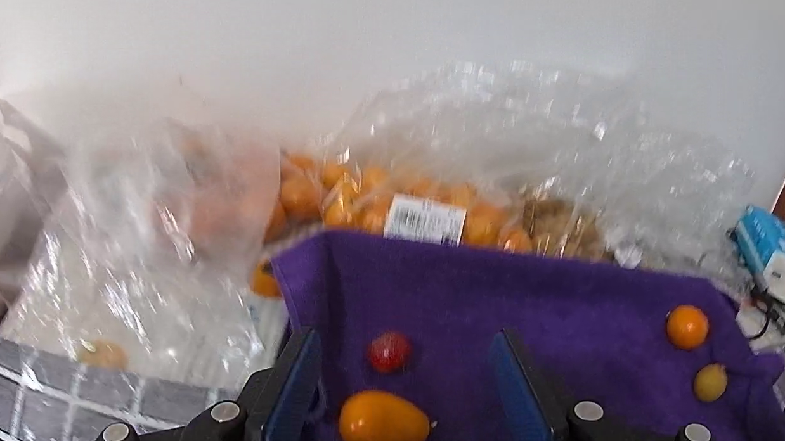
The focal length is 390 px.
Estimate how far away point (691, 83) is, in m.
0.34
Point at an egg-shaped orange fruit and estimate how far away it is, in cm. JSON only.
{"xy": [383, 424], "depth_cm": 15.4}
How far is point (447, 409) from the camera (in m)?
0.19
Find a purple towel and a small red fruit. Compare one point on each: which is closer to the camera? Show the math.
Purple towel: at (477, 304), depth ≈ 25.4 cm
Small red fruit: at (389, 351), depth ≈ 19.9 cm
Compare the depths: 19.9 < 25.4
Closer: small red fruit
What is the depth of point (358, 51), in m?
0.32
